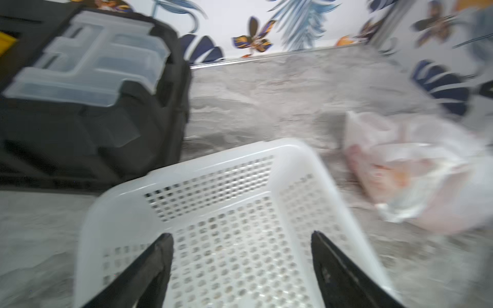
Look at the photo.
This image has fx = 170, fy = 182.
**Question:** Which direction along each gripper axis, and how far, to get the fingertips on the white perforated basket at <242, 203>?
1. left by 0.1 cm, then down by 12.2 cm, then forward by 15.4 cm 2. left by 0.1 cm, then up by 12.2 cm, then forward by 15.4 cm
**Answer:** 1. left by 0.1 cm, then down by 12.2 cm, then forward by 15.4 cm

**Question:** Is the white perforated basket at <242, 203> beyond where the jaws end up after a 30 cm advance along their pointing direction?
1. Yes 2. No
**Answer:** 2. No

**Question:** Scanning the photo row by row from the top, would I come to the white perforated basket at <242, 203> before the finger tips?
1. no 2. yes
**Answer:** 2. yes

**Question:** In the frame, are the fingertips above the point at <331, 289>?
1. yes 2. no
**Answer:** 1. yes

